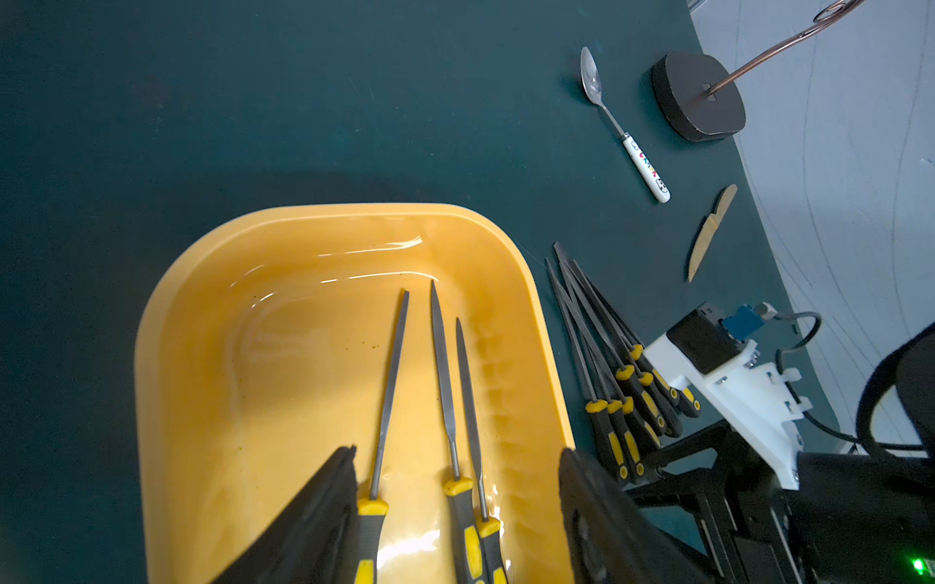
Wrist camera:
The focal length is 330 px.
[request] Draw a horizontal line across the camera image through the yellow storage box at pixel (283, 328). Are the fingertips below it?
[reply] yes
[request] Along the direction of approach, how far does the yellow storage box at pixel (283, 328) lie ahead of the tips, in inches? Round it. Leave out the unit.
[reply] 3
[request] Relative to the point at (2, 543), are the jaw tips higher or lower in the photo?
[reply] higher
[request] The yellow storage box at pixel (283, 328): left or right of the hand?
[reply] left
